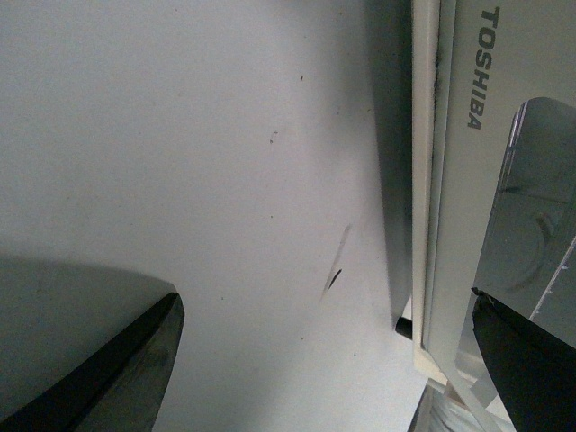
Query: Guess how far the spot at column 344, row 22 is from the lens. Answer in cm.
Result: about 11.9 cm
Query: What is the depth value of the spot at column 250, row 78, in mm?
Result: about 94 mm
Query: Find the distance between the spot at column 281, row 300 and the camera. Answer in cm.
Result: about 14.1 cm
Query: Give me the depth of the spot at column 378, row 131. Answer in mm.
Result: about 167 mm
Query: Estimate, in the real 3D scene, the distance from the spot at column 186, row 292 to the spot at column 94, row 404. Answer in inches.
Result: about 1.5 in
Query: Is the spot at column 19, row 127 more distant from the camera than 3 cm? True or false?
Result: true
